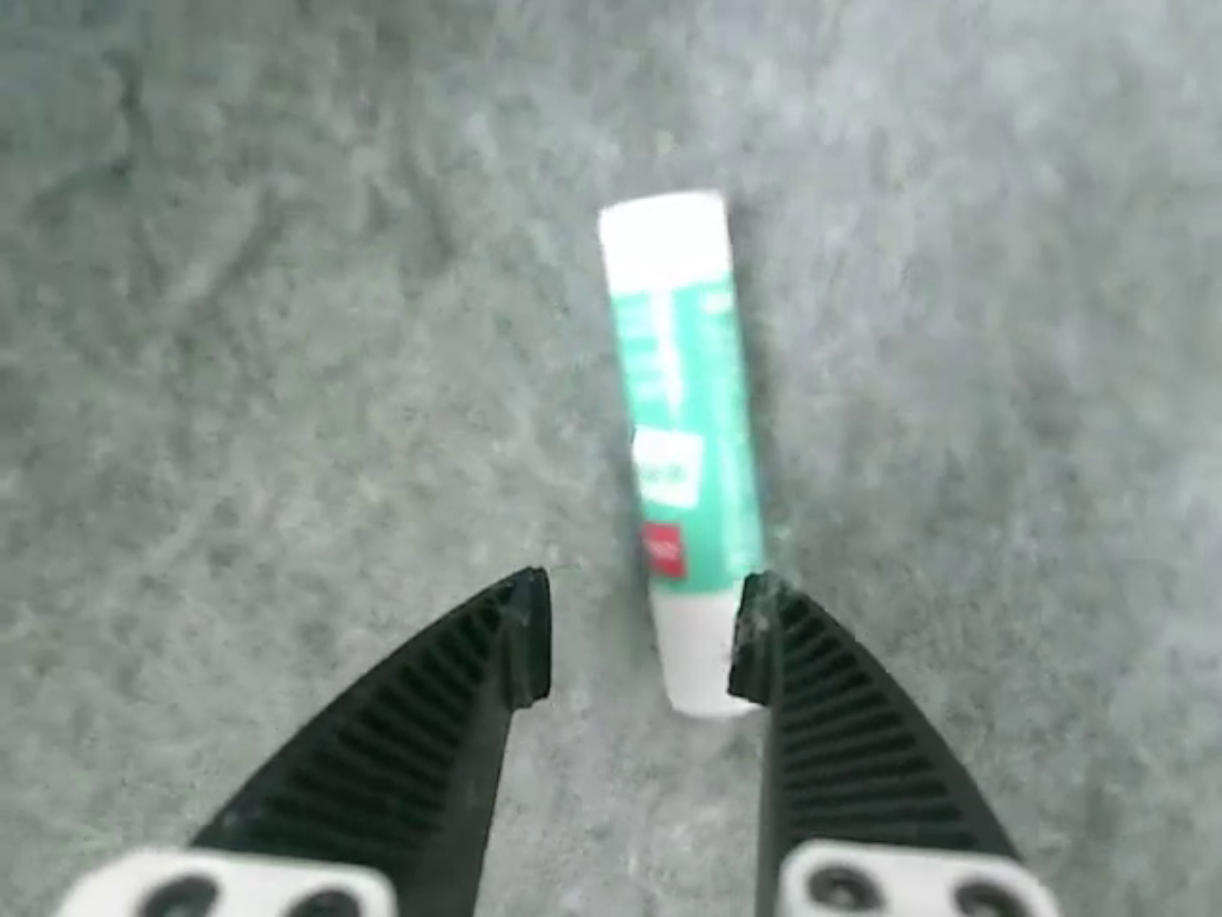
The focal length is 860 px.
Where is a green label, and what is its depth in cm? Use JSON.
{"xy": [692, 411], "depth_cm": 13.6}
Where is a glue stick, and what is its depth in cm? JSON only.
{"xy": [684, 459], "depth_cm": 13.7}
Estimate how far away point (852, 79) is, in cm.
14.5
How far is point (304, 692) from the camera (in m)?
0.152
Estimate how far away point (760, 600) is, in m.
0.123
